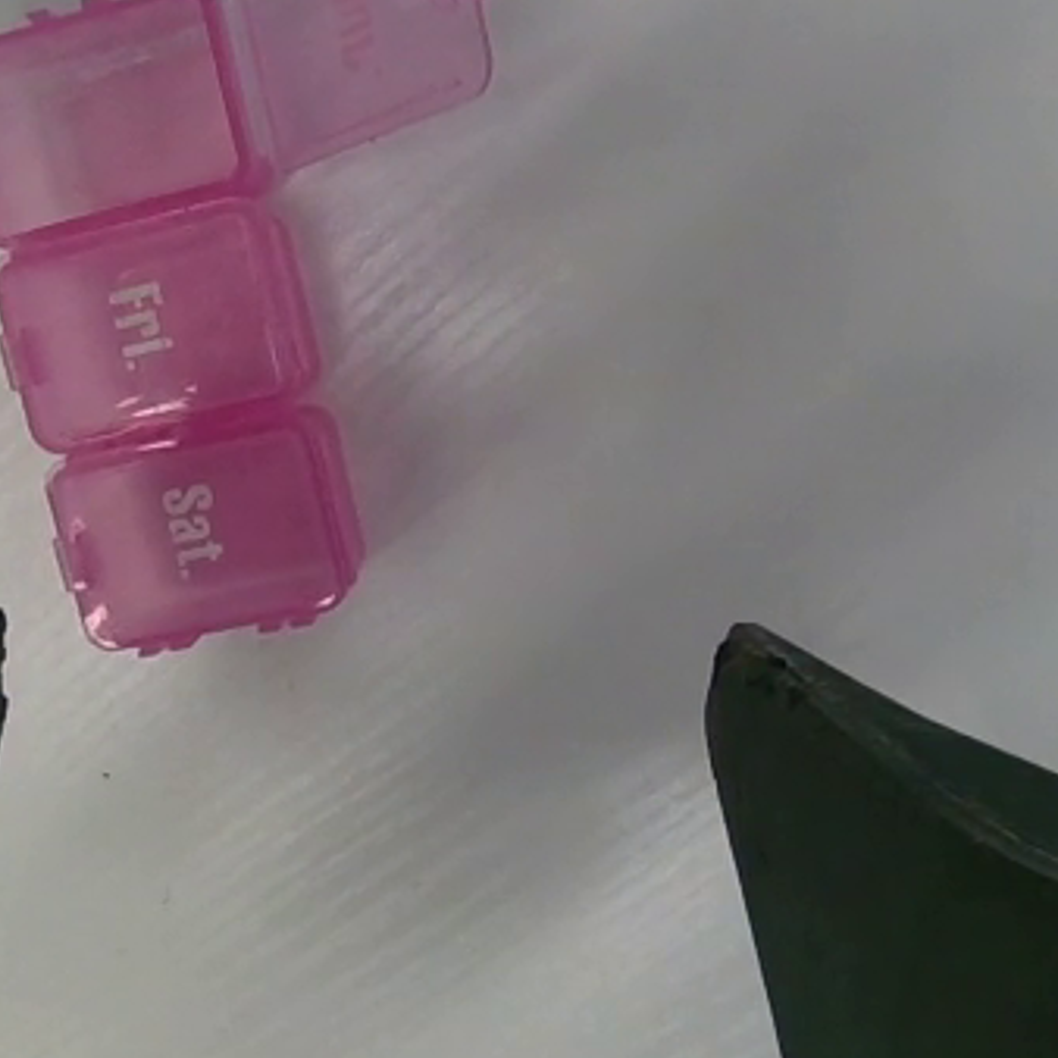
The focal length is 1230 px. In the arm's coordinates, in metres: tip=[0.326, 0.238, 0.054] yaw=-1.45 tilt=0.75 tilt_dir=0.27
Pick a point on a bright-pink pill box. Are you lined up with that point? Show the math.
Bright-pink pill box: pixel (126, 129)
Going straight down, the gripper lands at: (385, 584)
Offset right in the image ≈ -0.032 m
Offset up in the image ≈ 0.063 m
Image right, in the arm's axes = (cos(yaw), sin(yaw)) = (cos(-1.45), sin(-1.45)) = (0.121, -0.993)
Image up, in the arm's axes = (-sin(yaw), cos(yaw)) = (0.993, 0.121)
Move = offset right × image right + offset up × image up = -0.032 × (0.121, -0.993) + 0.063 × (0.993, 0.121) = (0.059, 0.039) m
Target = tip + move = (0.326, 0.238) + (0.059, 0.039) = (0.385, 0.277) m
Length of the move = √(0.059² + 0.039²) = 0.071 m
Lined up (within 0.02 m)? 0.071 ≥ 0.02, so no
